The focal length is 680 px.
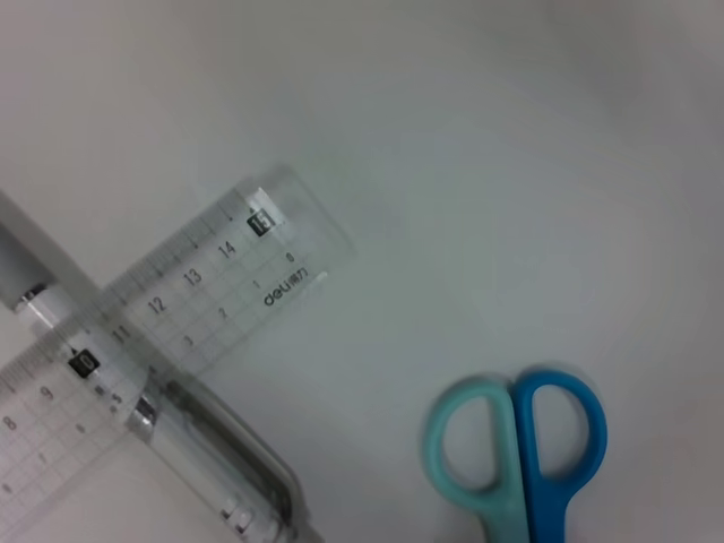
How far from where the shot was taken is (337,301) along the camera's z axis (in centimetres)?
18.1

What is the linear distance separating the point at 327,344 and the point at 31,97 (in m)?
0.093

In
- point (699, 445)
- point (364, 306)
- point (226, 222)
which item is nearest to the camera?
point (226, 222)

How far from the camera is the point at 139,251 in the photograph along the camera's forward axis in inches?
6.63

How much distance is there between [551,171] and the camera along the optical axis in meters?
0.200

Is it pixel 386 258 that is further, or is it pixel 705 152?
pixel 705 152

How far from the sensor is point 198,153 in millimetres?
173

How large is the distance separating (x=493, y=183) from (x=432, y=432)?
0.072 m

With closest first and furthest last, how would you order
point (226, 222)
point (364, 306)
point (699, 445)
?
point (226, 222) → point (364, 306) → point (699, 445)

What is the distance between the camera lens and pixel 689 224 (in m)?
0.213

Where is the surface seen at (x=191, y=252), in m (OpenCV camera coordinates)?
(-0.041, -0.005, 0.159)

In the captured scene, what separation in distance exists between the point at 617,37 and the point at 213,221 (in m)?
0.135

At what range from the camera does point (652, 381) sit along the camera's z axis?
20.7cm

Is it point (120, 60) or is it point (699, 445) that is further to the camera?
point (699, 445)

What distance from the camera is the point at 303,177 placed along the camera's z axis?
0.591 ft

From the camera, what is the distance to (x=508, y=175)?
19.7 cm

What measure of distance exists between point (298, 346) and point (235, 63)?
0.075m

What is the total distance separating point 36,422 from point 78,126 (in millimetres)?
70

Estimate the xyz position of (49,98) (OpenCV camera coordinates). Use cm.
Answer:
(-7.6, -4.1, 16.4)

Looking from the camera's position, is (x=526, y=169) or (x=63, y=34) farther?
(x=526, y=169)

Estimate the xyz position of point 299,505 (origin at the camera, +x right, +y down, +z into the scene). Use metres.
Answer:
(-0.018, 0.060, 0.177)

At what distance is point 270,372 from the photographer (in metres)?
0.176

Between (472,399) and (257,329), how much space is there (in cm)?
6.3
